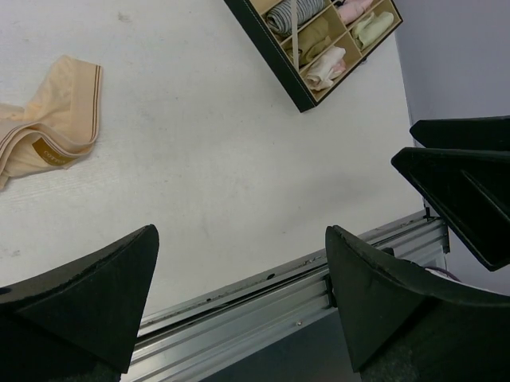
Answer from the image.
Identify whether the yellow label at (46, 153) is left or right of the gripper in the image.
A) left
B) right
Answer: A
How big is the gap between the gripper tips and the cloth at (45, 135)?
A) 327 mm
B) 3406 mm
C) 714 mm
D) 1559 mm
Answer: A
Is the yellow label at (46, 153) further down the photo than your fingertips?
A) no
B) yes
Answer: A
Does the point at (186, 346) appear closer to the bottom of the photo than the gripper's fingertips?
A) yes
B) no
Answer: A
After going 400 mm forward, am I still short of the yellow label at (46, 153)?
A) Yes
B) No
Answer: B
